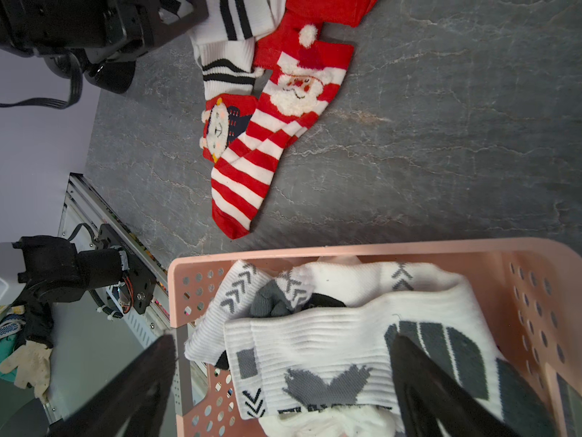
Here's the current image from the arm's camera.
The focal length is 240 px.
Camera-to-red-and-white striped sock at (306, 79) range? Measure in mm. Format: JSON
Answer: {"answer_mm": 254}
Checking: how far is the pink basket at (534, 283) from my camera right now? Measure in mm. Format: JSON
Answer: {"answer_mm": 134}
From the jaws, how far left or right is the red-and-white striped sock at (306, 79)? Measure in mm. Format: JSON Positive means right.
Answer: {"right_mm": 25}
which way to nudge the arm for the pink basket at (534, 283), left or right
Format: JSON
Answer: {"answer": "right"}
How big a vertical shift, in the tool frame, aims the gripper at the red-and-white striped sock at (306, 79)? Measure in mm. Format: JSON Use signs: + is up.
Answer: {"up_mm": 89}
